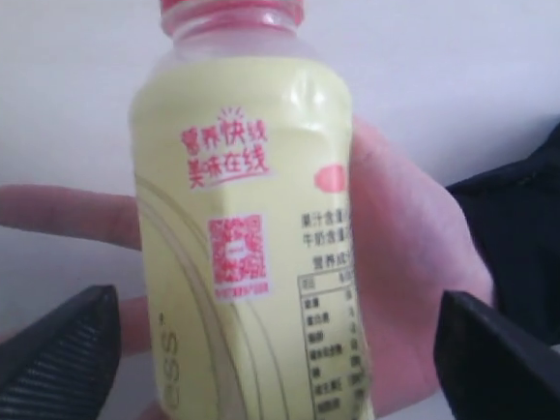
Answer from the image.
What is the distance between the camera and the surface at (x=342, y=414)? Use inches.
Looking through the camera, the surface at (x=342, y=414) is about 4.1 in away.
What is the distance between the camera and the surface at (x=25, y=266)? Use inches.
Looking through the camera, the surface at (x=25, y=266) is about 8.9 in away.
What is the distance between the camera and the surface at (x=210, y=2)? Use inches.
Looking through the camera, the surface at (x=210, y=2) is about 4.1 in away.
What is the distance between the camera and the surface at (x=135, y=36)? Use inches.
Looking through the camera, the surface at (x=135, y=36) is about 9.9 in away.
What is the distance between the camera and the surface at (x=338, y=10)? Use inches.
Looking through the camera, the surface at (x=338, y=10) is about 11.1 in away.
